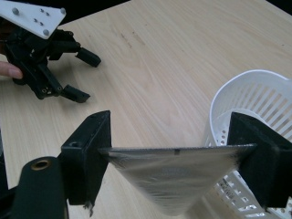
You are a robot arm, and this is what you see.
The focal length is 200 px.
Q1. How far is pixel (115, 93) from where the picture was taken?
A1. 13.4 inches.

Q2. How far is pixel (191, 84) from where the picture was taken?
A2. 13.3 inches.

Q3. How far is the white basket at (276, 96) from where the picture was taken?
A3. 8.7 inches.

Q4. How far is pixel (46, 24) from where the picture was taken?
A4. 10.0 inches.

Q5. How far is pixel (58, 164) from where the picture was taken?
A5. 2.6 inches.

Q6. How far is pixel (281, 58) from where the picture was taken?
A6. 13.9 inches.

